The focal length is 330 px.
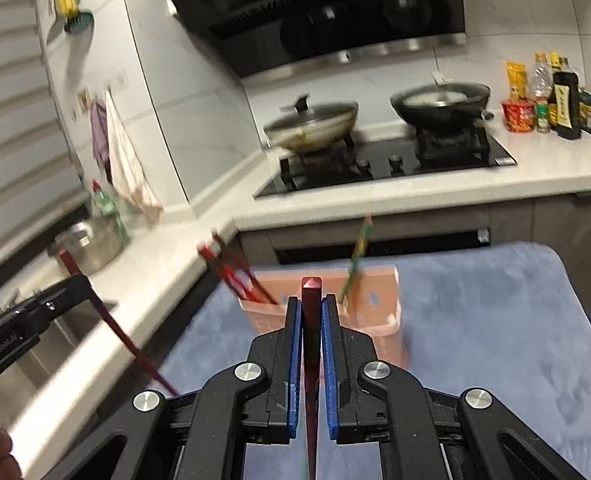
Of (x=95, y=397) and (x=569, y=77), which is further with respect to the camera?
(x=569, y=77)

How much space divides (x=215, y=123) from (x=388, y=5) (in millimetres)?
735

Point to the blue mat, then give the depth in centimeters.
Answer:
[495, 347], 37.1 centimeters

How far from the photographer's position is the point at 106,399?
469 mm

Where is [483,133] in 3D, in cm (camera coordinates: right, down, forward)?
(54.1, -30.6, 79.8)

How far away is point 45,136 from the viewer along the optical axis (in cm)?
88.6

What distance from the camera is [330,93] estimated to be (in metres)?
1.215

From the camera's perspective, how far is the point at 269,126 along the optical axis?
1049mm

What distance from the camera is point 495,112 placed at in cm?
103.2

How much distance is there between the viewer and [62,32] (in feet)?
2.465

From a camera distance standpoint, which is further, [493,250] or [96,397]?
[493,250]

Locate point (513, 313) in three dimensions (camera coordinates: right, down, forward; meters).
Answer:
(0.323, 0.114, 0.404)

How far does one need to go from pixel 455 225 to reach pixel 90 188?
47.90 inches

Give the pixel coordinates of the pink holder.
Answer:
(379,294)

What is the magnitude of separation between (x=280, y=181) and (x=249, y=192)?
0.358ft

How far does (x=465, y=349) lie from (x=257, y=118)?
1.255m

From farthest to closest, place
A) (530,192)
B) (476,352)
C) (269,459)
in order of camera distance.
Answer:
1. (530,192)
2. (476,352)
3. (269,459)

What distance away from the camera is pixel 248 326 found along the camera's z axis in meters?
0.579

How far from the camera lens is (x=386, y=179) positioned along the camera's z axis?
33.13 inches
